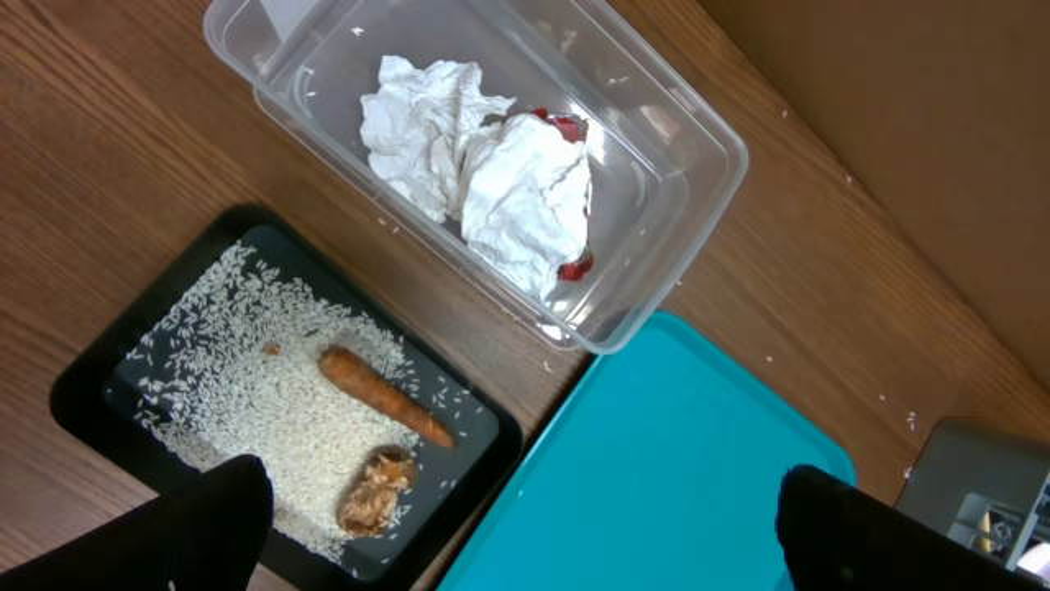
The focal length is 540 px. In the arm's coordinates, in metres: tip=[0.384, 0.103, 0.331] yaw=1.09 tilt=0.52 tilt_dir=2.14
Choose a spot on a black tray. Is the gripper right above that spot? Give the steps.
Black tray: at (99, 352)
Where the gripper would land: (409, 336)
Offset right in the image: about -0.209 m
Offset up in the image: about -0.008 m
Image right, in the arm's axes = (cos(yaw), sin(yaw)) = (cos(1.09), sin(1.09)) = (0.462, 0.887)
Image up, in the arm's axes = (-sin(yaw), cos(yaw)) = (-0.887, 0.462)
Move = offset right * image right + offset up * image up = -0.209 * (0.462, 0.887) + (-0.008) * (-0.887, 0.462) = (-0.089, -0.189) m
Target = tip + move = (0.384, 0.103) + (-0.089, -0.189) = (0.295, -0.086) m
Distance to move = sqrt((-0.089)^2 + (-0.189)^2) = 0.209 m
Lined up (within 0.02 m)? 0.209 >= 0.02, so no
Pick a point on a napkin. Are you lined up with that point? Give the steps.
Napkin: at (494, 183)
Where the gripper would land: (409, 336)
Offset right in the image: about 0.055 m
Offset up in the image: about 0.113 m
Image right, in the arm's axes = (cos(yaw), sin(yaw)) = (cos(1.09), sin(1.09)) = (0.462, 0.887)
Image up, in the arm's axes = (-sin(yaw), cos(yaw)) = (-0.887, 0.462)
Move = offset right * image right + offset up * image up = 0.055 * (0.462, 0.887) + 0.113 * (-0.887, 0.462) = (-0.075, 0.101) m
Target = tip + move = (0.384, 0.103) + (-0.075, 0.101) = (0.309, 0.204) m
Distance to move = sqrt((-0.075)^2 + 0.101^2) = 0.126 m
Lined up (within 0.02 m)? 0.126 >= 0.02, so no
